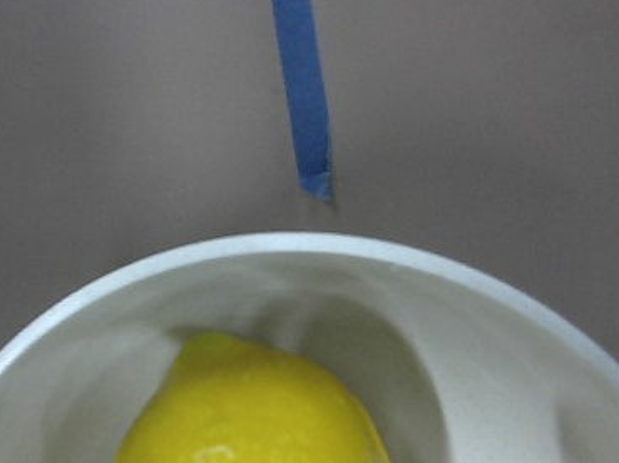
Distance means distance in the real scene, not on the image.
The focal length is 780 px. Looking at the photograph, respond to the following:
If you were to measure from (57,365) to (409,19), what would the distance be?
119 mm

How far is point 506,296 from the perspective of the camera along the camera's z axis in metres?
0.134

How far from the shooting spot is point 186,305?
192 mm

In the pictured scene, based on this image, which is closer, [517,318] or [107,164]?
[517,318]

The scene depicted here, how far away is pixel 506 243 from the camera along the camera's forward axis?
201 millimetres

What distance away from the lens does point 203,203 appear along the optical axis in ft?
0.666

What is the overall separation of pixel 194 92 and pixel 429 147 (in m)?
0.062

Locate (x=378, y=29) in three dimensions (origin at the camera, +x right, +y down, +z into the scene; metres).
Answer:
(0.017, -0.051, 0.199)

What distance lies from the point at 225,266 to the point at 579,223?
10.1 cm

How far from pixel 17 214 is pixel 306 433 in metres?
0.104

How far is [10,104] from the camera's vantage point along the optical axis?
203mm

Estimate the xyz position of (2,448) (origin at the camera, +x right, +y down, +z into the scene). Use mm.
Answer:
(-62, 44, 152)

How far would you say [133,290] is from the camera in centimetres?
13.6

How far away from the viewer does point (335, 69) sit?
0.656 feet

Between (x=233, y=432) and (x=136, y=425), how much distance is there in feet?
0.082

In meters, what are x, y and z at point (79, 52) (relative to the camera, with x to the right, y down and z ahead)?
(-0.060, -0.047, 0.202)

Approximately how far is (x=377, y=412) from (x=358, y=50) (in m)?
0.093

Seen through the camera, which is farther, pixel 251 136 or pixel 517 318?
pixel 251 136

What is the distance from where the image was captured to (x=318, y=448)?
0.152 meters

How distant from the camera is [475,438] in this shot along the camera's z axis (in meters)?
0.199
